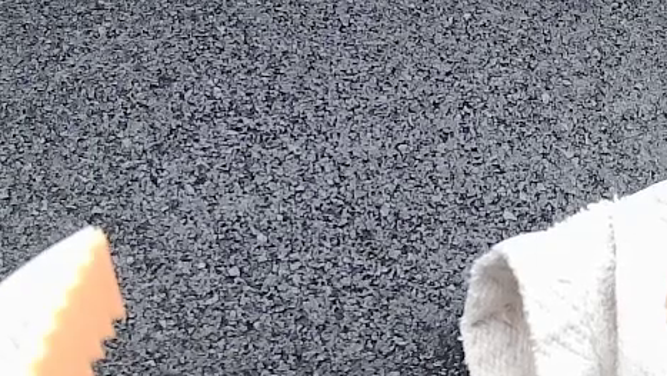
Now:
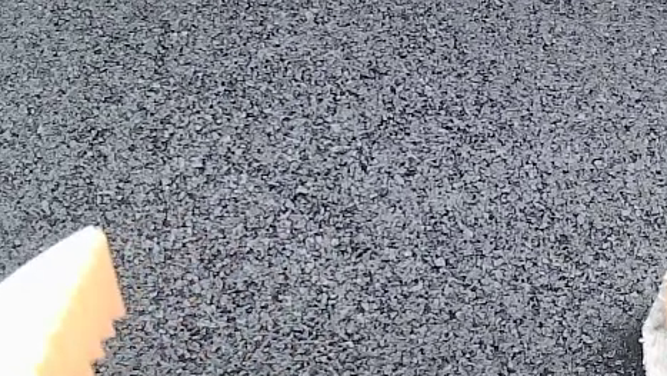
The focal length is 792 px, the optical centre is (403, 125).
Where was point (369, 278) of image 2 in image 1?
[164, 294]
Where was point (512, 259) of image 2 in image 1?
[309, 261]
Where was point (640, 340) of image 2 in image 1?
[459, 339]
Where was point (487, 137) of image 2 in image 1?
[279, 134]
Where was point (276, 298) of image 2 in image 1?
hidden
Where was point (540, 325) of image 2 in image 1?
[345, 329]
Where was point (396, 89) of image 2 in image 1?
[184, 95]
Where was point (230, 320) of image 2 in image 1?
hidden
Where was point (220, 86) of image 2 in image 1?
[21, 114]
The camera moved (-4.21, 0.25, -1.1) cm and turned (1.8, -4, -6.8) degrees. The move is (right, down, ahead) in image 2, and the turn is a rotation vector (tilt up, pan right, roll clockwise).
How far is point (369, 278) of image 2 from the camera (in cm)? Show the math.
Same point in image 1: (164, 294)
Lens distortion: too large to triangulate
Estimated depth ≈ 19.4 cm
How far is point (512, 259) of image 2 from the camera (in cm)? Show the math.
Same point in image 1: (309, 261)
Lens distortion: small
Corrected for the turn = (309, 261) rotated by (-1.8, 4, 6.8) degrees = (347, 277)
Disparity in x = 347 − 512 = -165 px
Pixels from centre = 347 − 403 = -56 px
Depth = (focal length × move right − pixels from centre × move ahead) ÷ disparity = (792 × (-4.21) − (-56) × (-1.1)) ÷ (-165) = (-3334.32 − 61.6) ÷ (-165) = -3395.92 ÷ (-165) = 20.6 cm
